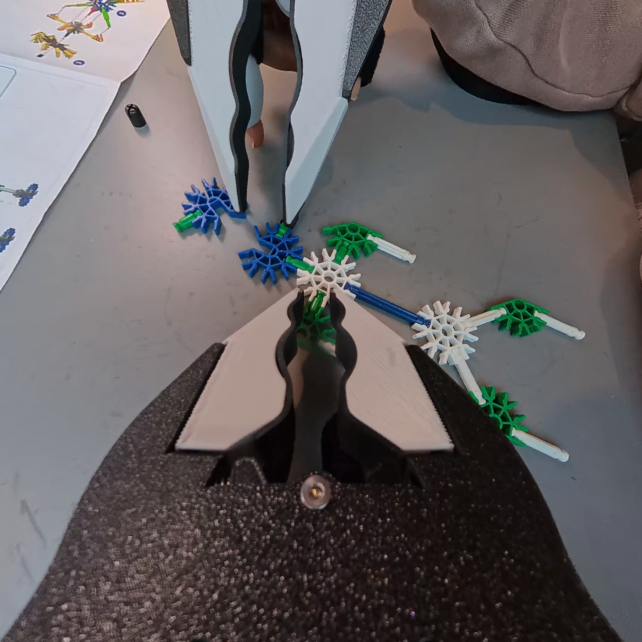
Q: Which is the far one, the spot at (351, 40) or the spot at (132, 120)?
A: the spot at (132, 120)
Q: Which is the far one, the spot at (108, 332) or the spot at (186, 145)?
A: the spot at (186, 145)
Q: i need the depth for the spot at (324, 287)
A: about 160 mm
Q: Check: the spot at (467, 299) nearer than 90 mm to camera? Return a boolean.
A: false
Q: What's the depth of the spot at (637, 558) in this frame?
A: about 139 mm
